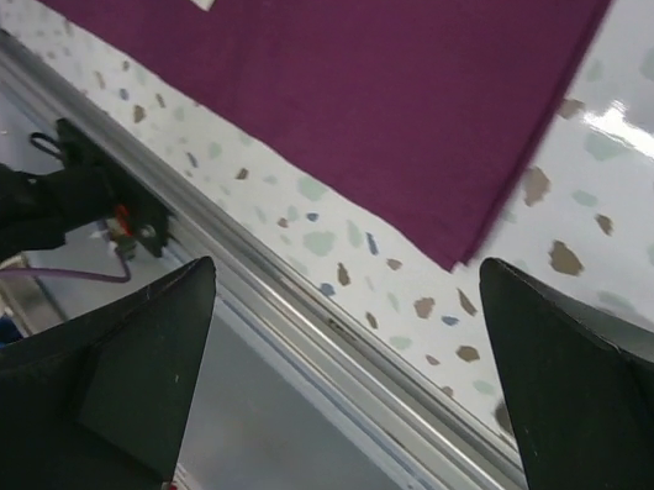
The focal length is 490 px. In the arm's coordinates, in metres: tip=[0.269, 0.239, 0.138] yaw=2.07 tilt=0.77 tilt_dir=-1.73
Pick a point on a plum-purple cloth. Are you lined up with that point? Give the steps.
Plum-purple cloth: at (397, 47)
Going straight down, the gripper lands at: (503, 158)
Offset right in the image: about -0.063 m
Offset up in the image: about 0.048 m
Image right, in the arm's axes = (cos(yaw), sin(yaw)) = (cos(2.07), sin(2.07)) = (-0.479, 0.878)
Image up, in the arm's axes = (-sin(yaw), cos(yaw)) = (-0.878, -0.479)
Move = offset right * image right + offset up * image up = -0.063 * (-0.479, 0.878) + 0.048 * (-0.878, -0.479) = (-0.012, -0.078) m
New position = tip + move = (0.269, 0.239) + (-0.012, -0.078) = (0.257, 0.161) m
Length of the move = sqrt((-0.012)^2 + (-0.078)^2) = 0.079 m
Lined up (within 0.02 m)? 0.079 >= 0.02, so no
